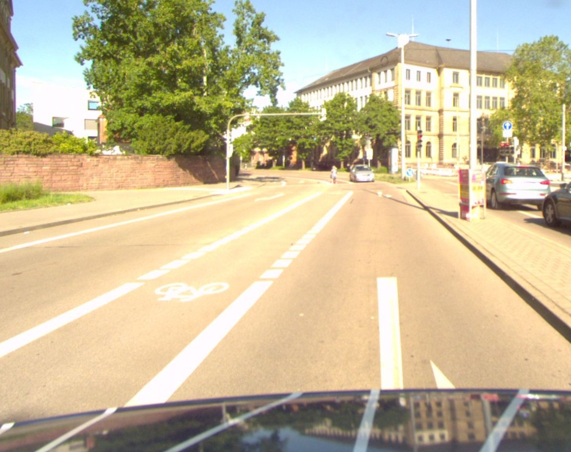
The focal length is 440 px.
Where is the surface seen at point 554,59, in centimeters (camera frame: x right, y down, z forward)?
(3856, -2351, 5441)

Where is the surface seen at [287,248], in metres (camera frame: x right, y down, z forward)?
(0.15, 0.45, 9.38)

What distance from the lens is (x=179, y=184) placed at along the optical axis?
114 ft

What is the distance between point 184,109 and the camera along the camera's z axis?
33.1m

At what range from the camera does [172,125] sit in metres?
33.1

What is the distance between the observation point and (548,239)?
28.1 ft

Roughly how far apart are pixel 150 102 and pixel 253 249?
27.1 meters

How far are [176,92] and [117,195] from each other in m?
9.69

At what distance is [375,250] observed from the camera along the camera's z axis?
28.3ft

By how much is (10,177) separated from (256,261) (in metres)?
22.7

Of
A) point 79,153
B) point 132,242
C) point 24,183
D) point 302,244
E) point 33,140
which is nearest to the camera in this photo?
point 302,244

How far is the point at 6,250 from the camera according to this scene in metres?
11.4

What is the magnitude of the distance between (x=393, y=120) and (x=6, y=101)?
47642 millimetres

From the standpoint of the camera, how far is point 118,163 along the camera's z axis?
98.9ft

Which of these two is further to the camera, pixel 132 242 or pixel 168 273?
pixel 132 242

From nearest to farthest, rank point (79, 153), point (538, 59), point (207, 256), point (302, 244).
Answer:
point (207, 256) → point (302, 244) → point (79, 153) → point (538, 59)

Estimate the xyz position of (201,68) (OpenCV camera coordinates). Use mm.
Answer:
(-5776, -11498, 32866)

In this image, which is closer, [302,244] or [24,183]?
[302,244]

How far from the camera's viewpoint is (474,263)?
6894mm

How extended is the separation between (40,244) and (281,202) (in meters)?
10.5

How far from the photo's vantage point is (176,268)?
824 centimetres

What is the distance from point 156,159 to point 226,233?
22.0 m
